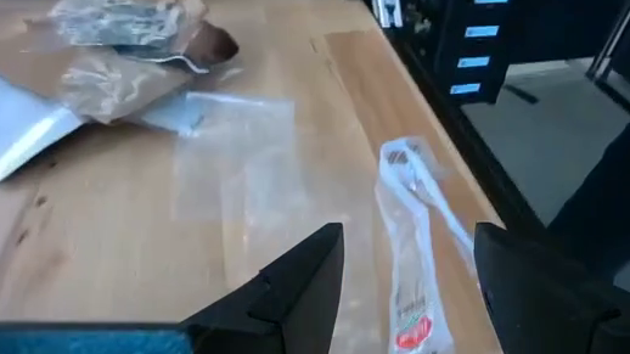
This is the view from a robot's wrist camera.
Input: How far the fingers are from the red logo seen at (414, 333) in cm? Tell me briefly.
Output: 6.0 cm.
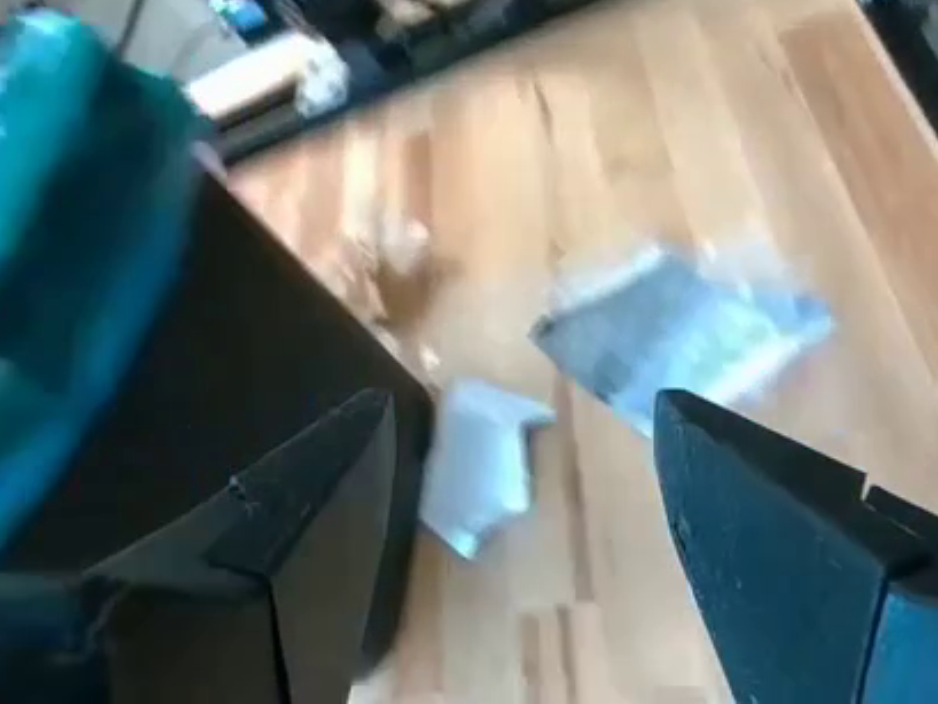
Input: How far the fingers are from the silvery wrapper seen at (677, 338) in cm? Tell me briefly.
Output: 33.3 cm.
